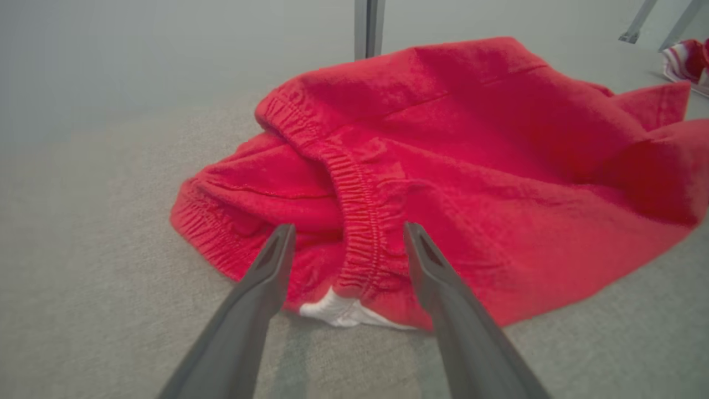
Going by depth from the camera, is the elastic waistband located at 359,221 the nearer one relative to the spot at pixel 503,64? Yes.
